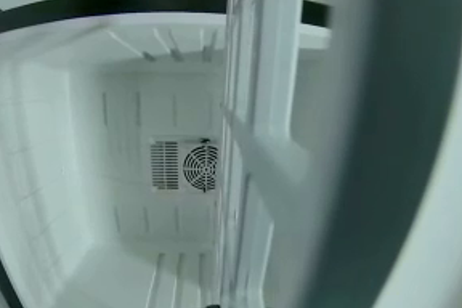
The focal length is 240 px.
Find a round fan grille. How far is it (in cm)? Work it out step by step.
Pixel: (199, 164)
Endpoints: (198, 188), (201, 144)
Size in pixels = √((201 - 198)² + (188 - 144)²) = 44 px
Real size ≈ 7.8 cm
Distance from the camera = focal length · real size / size in pixels = 240 · 7.8 / 44 = 42.5 cm
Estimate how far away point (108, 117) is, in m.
0.381
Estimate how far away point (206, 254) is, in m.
0.466
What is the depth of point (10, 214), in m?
0.243
